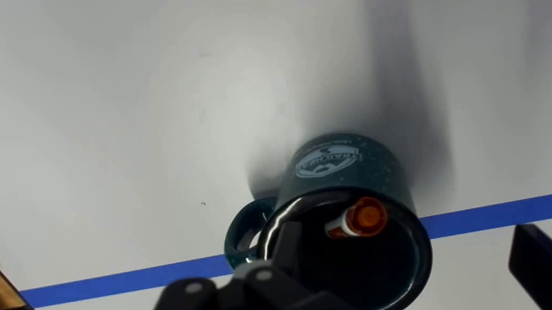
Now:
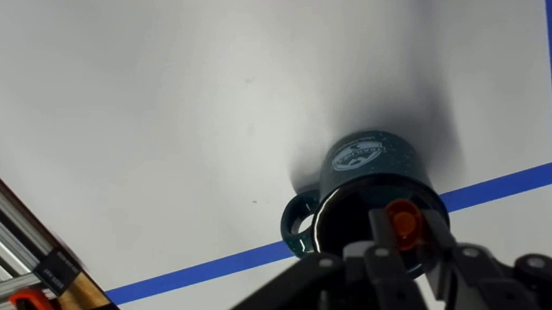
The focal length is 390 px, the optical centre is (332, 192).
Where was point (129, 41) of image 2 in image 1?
out of view
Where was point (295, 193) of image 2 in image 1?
[252, 198]
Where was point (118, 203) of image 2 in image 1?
[36, 188]
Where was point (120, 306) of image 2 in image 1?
[38, 309]
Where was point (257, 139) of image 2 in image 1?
[210, 129]
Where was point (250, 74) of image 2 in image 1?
[207, 47]
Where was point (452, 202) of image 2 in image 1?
[435, 228]
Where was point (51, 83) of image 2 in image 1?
out of view
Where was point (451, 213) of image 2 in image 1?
[434, 240]
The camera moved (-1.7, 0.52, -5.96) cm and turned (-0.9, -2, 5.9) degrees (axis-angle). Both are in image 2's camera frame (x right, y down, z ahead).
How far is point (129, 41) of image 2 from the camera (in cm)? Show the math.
In image 1: out of view, so can't triangulate
Depth ≈ 30.5 cm
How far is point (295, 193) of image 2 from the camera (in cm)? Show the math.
In image 1: (252, 198)
Lens distortion: small
Without the rotation = (252, 198) rotated by (0.9, 2, -5.9) degrees = (267, 199)
Shift in x = 267 - 295 = -28 px
Pixels from centre = 267 - 332 = -65 px
Depth = (focal length * move right - pixels from centre * move ahead) / shift = (390 * (-1.7) - (-65) * (-5.96)) / (-28) = (-663 - 387.4) / (-28) = -1050.4 / (-28) = 37.5 cm
